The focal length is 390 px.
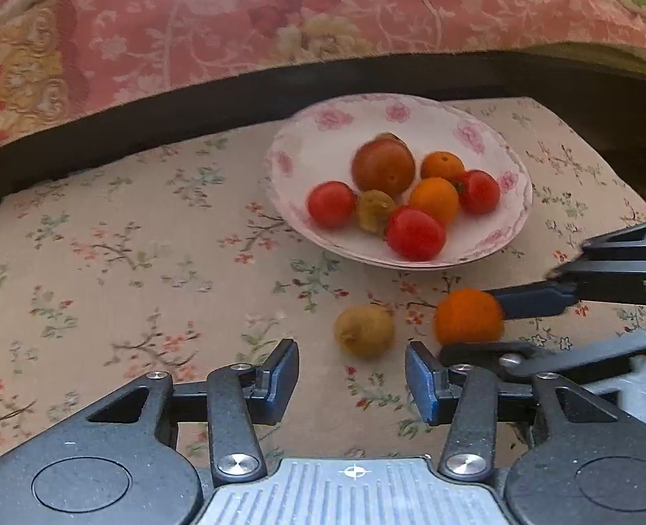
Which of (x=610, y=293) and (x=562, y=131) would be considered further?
(x=562, y=131)

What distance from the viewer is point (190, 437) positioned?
16.7 cm

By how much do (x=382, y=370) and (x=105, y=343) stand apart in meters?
0.16

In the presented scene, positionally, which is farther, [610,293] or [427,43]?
[427,43]

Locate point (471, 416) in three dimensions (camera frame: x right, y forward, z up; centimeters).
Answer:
(3.2, 7.6, -3.4)

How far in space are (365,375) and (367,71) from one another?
10.44 inches

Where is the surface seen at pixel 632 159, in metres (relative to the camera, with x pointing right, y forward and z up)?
(0.715, 0.669, 0.242)

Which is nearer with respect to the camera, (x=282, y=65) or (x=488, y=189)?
(x=488, y=189)

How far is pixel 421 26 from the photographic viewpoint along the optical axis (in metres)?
0.30

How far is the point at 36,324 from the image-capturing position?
0.20 meters

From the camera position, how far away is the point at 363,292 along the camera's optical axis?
0.22 metres

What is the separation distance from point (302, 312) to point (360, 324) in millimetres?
41

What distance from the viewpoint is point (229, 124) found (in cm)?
32.1

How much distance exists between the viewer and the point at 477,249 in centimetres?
20.6

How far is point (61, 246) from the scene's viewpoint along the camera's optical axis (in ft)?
0.79

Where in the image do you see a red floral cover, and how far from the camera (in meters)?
(252,25), 0.270 meters

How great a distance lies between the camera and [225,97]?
303 millimetres

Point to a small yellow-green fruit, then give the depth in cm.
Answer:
(364, 330), 18.3 cm

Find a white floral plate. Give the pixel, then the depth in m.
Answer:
[490, 133], 0.266 m

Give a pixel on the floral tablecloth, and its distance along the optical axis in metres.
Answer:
[97, 273], 0.227 metres

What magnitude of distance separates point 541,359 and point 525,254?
5.22 inches
